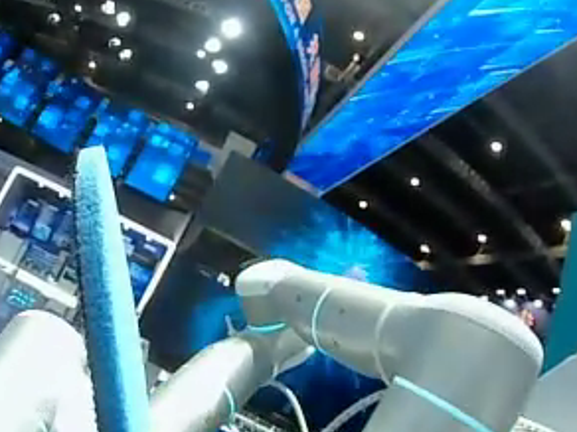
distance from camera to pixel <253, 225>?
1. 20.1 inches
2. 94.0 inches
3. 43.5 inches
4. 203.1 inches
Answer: 2. 94.0 inches
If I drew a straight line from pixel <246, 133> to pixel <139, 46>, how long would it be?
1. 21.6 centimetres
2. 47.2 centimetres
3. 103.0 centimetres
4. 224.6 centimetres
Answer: 4. 224.6 centimetres
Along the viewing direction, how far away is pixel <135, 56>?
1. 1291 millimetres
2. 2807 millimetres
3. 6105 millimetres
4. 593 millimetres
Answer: 3. 6105 millimetres
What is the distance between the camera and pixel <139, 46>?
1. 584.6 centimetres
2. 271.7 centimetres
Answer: 1. 584.6 centimetres
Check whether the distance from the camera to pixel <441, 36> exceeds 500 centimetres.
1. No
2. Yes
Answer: 1. No
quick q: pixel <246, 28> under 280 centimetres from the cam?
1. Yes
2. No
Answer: 2. No
